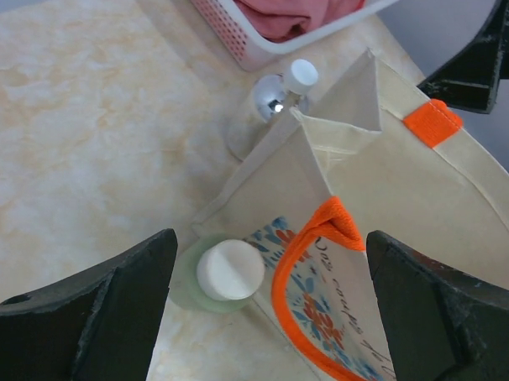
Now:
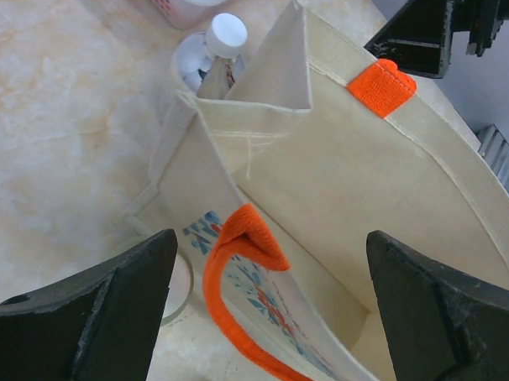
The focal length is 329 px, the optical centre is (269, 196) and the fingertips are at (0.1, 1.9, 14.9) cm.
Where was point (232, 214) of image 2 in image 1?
[324, 203]
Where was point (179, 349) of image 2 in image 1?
[228, 351]
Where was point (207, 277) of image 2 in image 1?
[284, 264]
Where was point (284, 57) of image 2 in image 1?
[353, 93]
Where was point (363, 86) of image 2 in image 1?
[416, 121]
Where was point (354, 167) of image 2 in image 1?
[402, 192]
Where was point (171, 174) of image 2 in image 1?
[253, 181]
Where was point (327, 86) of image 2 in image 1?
[386, 118]
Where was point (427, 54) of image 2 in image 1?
[477, 94]
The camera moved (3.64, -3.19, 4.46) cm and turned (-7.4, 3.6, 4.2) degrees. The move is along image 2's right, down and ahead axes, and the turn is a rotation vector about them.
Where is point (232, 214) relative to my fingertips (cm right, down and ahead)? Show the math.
Same point in image 1: (324, 203)
Lens distortion: small
Corrected for the turn = (324, 203) rotated by (7.4, -3.6, -4.2) degrees = (302, 157)
Parallax in x = 302 - 232 = 70 px
Pixels from centre = 302 - 269 = 33 px
Depth = (focal length * move right - pixels from centre * move ahead) / parallax = (329 * 3.64 - 33 * 4.46) / 70 = (1197.56 - 147.18) / 70 = 1050.38 / 70 = 15.0 cm
Right of the camera = (x - centre x) * depth / focal length = (232 - 269) * 15.0 / 329 = -1.7 cm
Down from the camera = (y - centre y) * depth / focal length = (214 - 196) * 15.0 / 329 = 0.8 cm
From the fingertips = (right, down, depth) - fingertips = (-1.7, 0.8, 15.0) - (0.1, 1.9, 14.9) = (-1.8, -1.1, 0.1) cm
Between the fingers? maybe
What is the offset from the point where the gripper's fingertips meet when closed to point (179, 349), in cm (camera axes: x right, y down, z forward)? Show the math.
Same point in image 1: (228, 351)
Lens distortion: small
Corrected for the turn = (228, 351) rotated by (7.4, -3.6, -4.2) degrees = (219, 306)
Parallax in y = 306 - 349 = -43 px
Pixels from centre = 306 - 196 = 110 px
Depth = (focal length * move down - pixels from centre * move ahead) / parallax = (329 * (-3.19) - 110 * 4.46) / (-43) = (-1049.51 - 490.6) / (-43) = -1540.11 / (-43) = 35.8 cm
Right of the camera: about -9.9 cm
Down from the camera: about 16.8 cm
From the fingertips = (right, down, depth) - fingertips = (-9.9, 16.8, 35.8) - (0.1, 1.9, 14.9) = (-10.0, 14.9, 20.9) cm
Between the fingers? no
